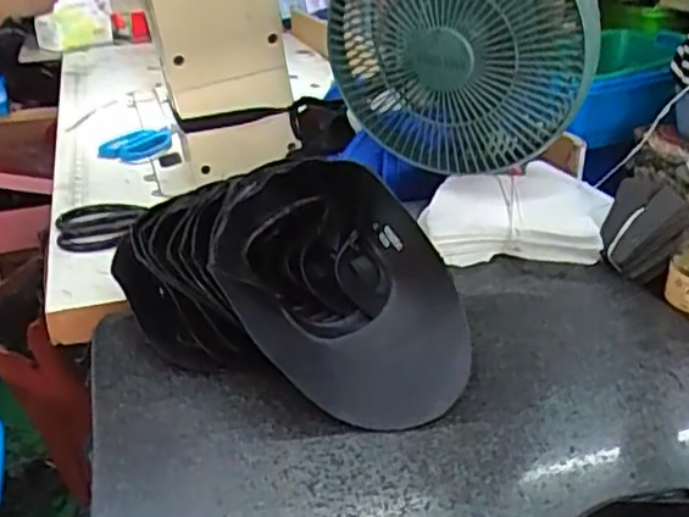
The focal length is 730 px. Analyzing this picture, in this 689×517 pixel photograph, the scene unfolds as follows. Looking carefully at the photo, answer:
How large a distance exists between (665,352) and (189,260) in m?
0.377

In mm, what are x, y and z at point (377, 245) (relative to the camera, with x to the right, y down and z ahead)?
(26, -10, 572)

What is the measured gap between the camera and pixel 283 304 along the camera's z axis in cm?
57.0

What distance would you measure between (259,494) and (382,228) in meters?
0.223

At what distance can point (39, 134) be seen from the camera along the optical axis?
2250 mm

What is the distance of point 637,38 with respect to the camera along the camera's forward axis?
2.138 meters

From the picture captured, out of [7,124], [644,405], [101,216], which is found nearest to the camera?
[644,405]

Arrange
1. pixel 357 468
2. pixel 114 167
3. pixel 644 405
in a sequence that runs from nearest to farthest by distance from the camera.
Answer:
pixel 357 468 < pixel 644 405 < pixel 114 167

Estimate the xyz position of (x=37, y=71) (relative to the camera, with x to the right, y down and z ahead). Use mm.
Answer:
(-1121, -683, 2645)

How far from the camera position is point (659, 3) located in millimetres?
2206

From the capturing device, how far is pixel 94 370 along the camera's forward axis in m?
0.580

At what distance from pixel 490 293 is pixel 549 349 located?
128 millimetres

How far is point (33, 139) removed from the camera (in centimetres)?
225.4

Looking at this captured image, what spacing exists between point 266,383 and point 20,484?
128.2cm

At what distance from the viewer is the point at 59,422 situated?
78.3 cm

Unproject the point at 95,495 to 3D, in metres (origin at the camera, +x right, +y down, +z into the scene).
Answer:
(-0.156, 0.149, 0.455)

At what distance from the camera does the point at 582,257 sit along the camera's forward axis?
699 millimetres

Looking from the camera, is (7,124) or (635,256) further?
(7,124)

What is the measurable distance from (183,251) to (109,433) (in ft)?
0.508

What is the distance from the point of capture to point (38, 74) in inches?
103.47

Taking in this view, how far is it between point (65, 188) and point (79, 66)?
1297mm

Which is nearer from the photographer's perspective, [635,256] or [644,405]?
[644,405]
